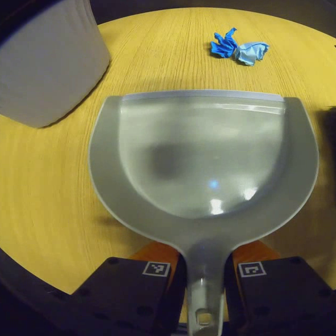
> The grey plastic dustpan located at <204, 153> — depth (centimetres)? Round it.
Estimated at 15 cm.
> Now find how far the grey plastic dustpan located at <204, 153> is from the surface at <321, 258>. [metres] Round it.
0.20 m
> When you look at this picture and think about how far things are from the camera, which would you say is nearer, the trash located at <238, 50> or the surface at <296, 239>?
The surface at <296, 239> is closest.
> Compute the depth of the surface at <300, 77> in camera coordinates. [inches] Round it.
Approximately 6 in.
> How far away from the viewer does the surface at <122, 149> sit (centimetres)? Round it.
Somewhere near 17 cm.
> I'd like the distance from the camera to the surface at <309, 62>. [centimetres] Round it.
Depth: 14 cm.
